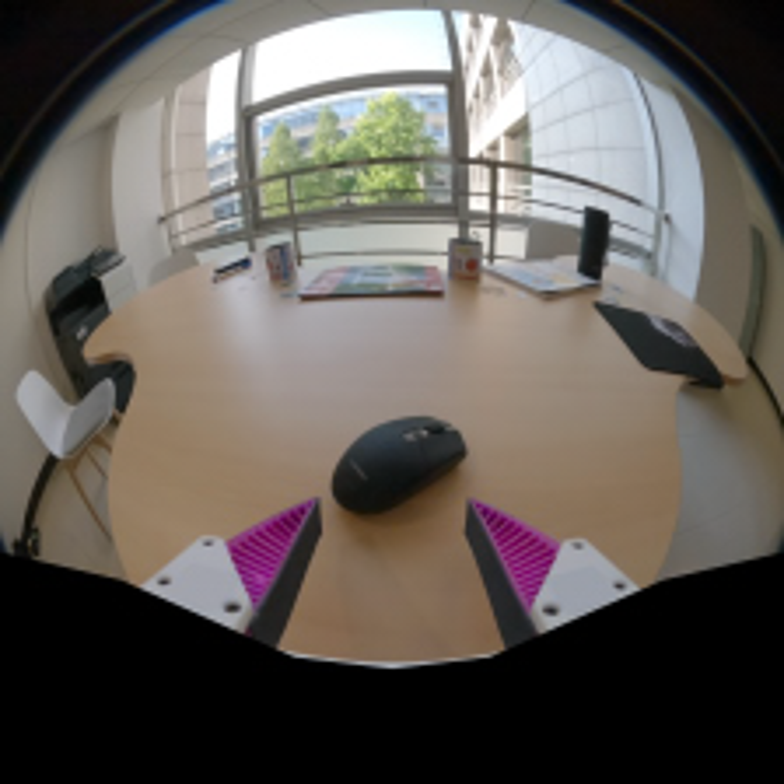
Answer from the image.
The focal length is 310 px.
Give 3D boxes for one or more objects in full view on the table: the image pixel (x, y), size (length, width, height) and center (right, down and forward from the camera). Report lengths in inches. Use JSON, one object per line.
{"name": "black computer mouse", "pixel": [390, 460], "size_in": [4.0, 2.0, 1.5], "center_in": [0.2, 2.2, 8.8]}

